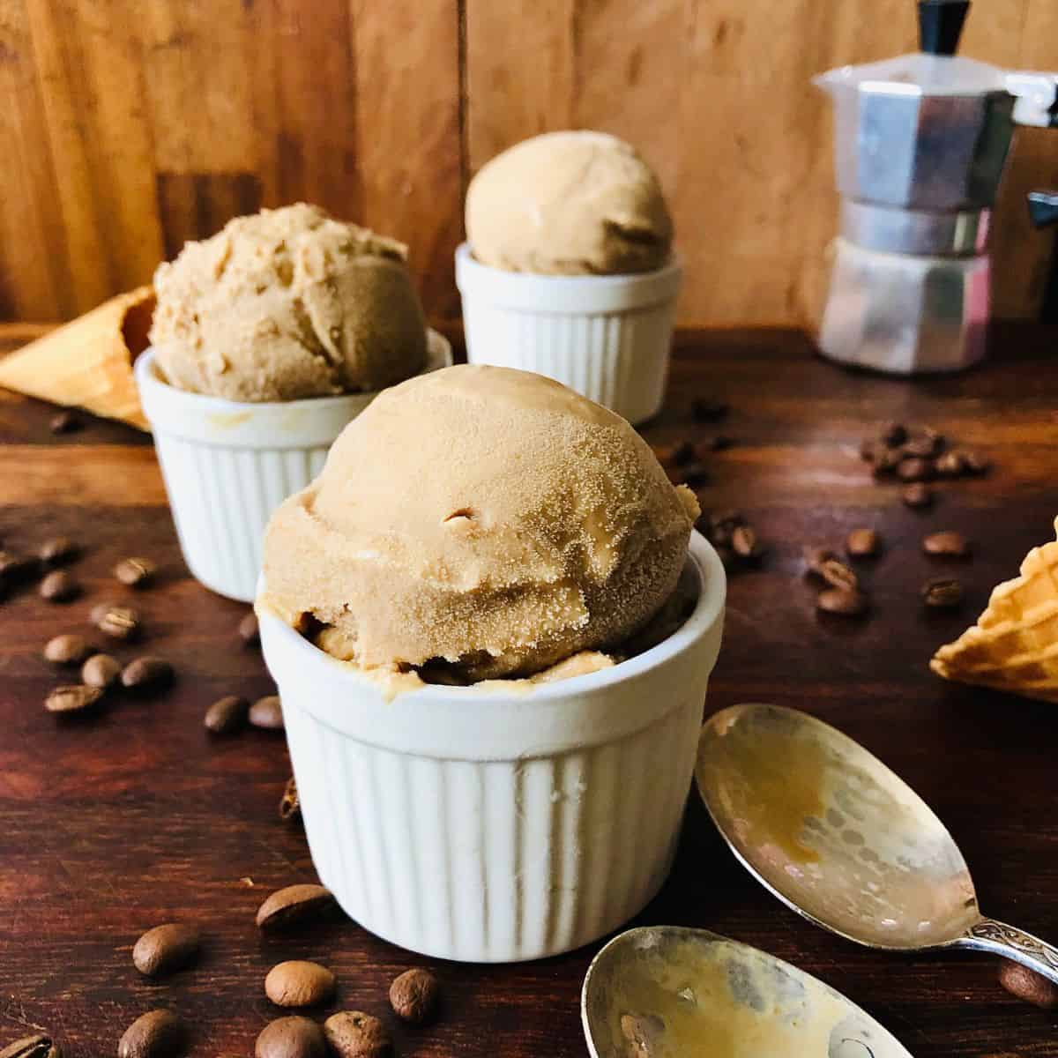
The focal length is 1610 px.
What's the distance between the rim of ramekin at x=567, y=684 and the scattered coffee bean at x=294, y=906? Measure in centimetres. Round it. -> roughly 6 centimeters
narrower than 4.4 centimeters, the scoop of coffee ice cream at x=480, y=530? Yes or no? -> no
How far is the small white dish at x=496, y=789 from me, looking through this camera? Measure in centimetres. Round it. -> roughly 23 centimeters
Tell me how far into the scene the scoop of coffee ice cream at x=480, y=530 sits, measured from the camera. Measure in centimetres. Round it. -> roughly 23 centimeters
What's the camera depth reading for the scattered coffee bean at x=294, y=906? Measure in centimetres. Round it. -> roughly 25 centimeters
